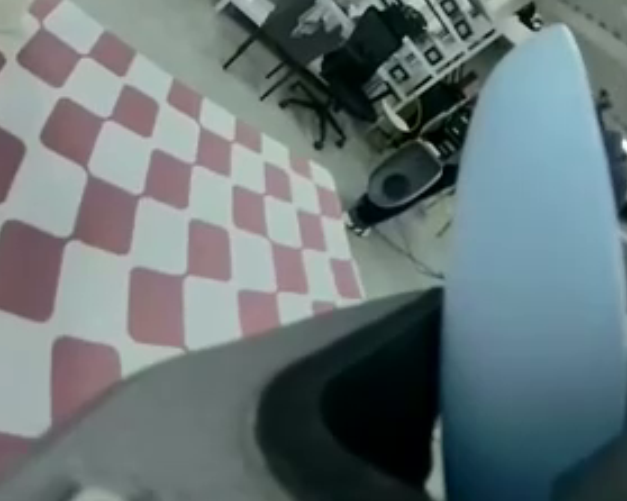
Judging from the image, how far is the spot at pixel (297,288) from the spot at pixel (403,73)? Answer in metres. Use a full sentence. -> The Euclidean distance from the spot at pixel (297,288) to the spot at pixel (403,73) measures 3.11 m.
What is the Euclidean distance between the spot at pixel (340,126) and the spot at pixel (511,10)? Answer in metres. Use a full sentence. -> Measured in 3D, the distance from the spot at pixel (340,126) to the spot at pixel (511,10) is 2.37 m.
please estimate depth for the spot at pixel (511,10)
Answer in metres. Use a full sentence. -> By my estimate, the spot at pixel (511,10) is 2.58 m from the camera.
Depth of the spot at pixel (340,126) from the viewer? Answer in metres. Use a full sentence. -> The spot at pixel (340,126) lies at roughly 2.88 m from the camera.
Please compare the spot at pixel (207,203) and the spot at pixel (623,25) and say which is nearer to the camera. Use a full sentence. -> For the spot at pixel (207,203) versus the spot at pixel (623,25), closer to the camera is the spot at pixel (207,203).
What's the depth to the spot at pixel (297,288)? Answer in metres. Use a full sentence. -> The z-distance from the camera to the spot at pixel (297,288) is 0.58 m.
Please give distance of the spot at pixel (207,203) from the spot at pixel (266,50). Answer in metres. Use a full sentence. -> The straight-line distance between the spot at pixel (207,203) and the spot at pixel (266,50) is 2.57 m.
